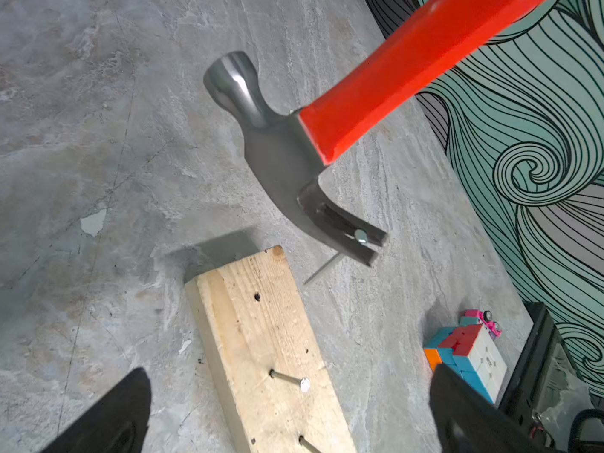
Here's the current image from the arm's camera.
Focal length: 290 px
What is the forward (approach-axis) distance from the jaw tips to the nail at 302,382, in inches? Just the number.
2.6

The plank, left or right of the fingertips, and how much, in inches? Just the number. Positive means right.
-1.3

How far ahead of your fingertips is the plank, counting only the way the gripper faces, in inches? Just the number.
4.1

Determine, in the wrist camera frame, whether the TCP must shift up or down to point straight at the nail at 302,382.
down

